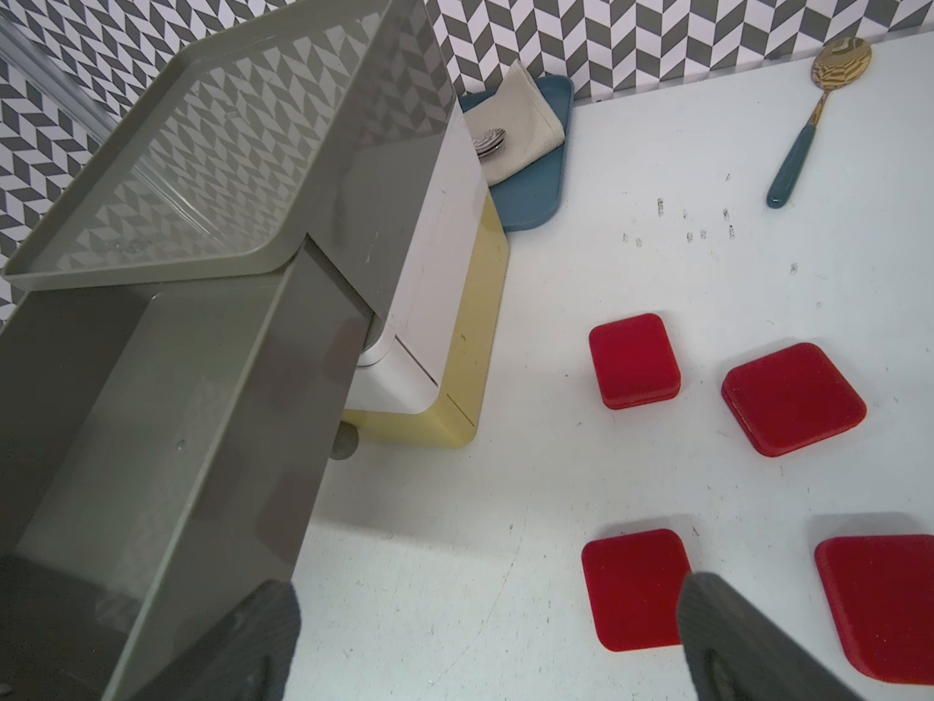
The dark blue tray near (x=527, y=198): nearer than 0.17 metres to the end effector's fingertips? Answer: No
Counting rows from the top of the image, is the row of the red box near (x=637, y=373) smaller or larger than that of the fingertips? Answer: Smaller
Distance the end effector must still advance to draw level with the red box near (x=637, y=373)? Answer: 0.193 metres
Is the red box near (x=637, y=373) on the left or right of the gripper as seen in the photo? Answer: Right
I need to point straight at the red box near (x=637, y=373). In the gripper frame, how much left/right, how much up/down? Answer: Right: 0.122 metres, down: 0.052 metres
